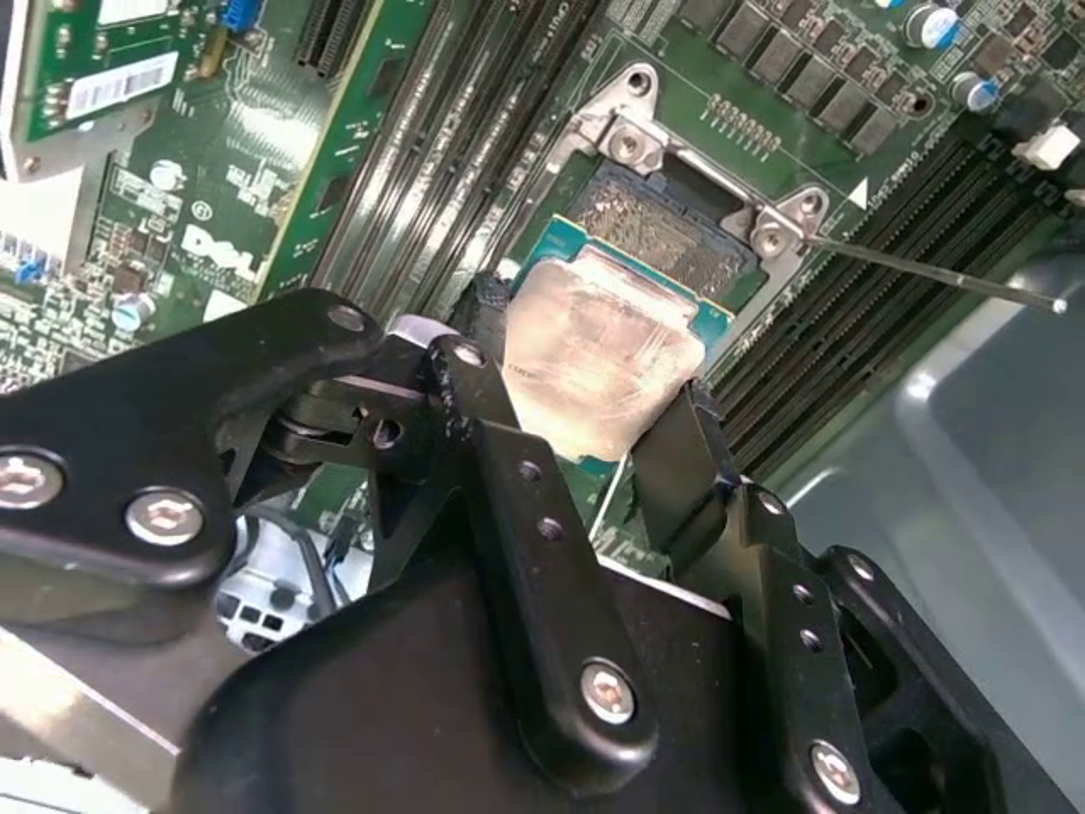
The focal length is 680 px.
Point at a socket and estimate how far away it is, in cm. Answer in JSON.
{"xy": [663, 217], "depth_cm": 17.7}
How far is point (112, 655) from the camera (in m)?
0.056
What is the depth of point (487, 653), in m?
0.067
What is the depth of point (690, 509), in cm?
12.8
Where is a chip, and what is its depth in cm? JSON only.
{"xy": [604, 348], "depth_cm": 14.1}
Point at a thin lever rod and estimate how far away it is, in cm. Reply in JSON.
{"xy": [933, 270], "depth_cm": 13.7}
